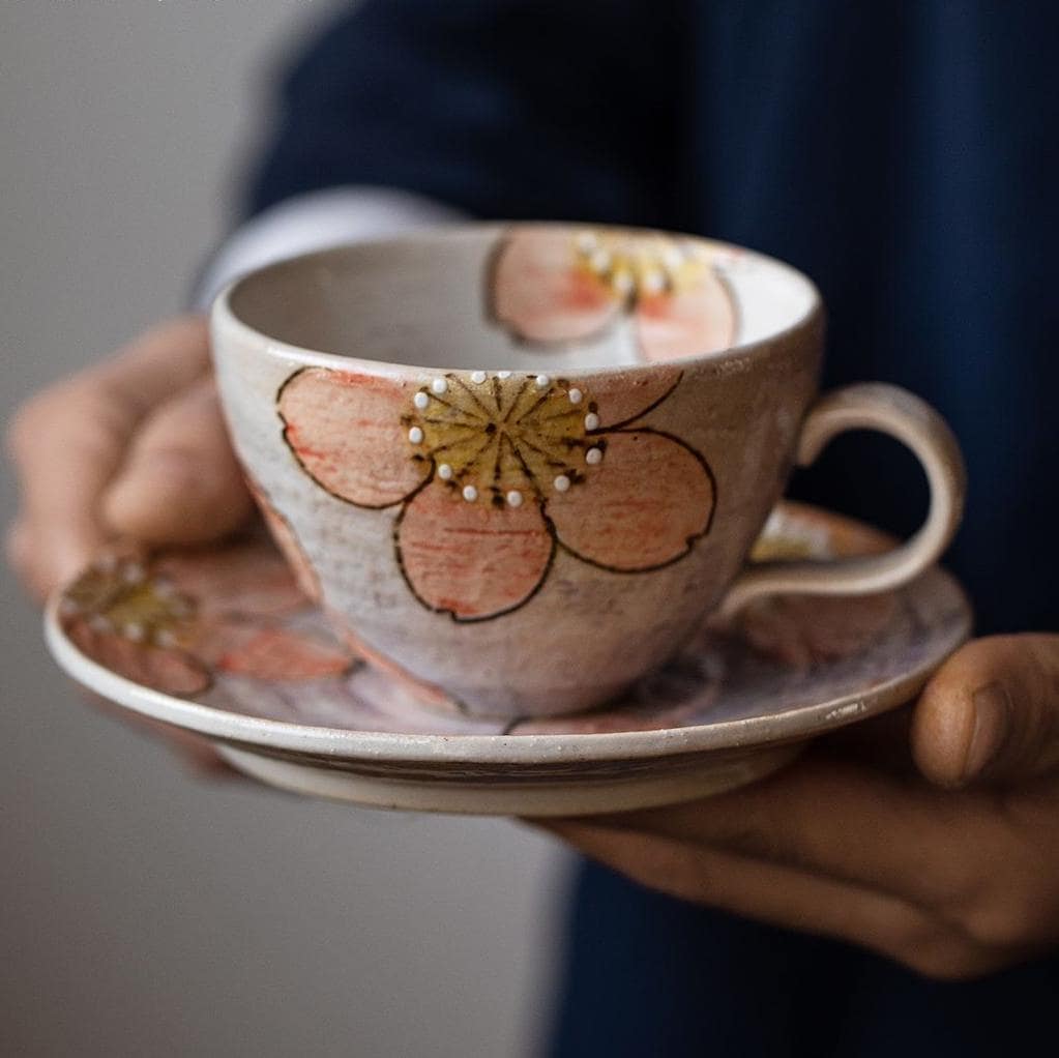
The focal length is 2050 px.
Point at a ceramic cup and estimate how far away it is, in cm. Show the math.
Position in the image: (546, 446)
Edges: (233, 430), (959, 472)
Size in pixels = sqrt((959 - 233)^2 + (472 - 430)^2) = 727 px
Real size: about 11.4 cm
Depth = focal length * real size / size in pixels = 2050 * 11.4 / 727 = 32.1 cm
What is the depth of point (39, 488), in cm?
40.6
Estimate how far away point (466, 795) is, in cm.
30.1
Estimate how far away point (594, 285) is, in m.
0.386
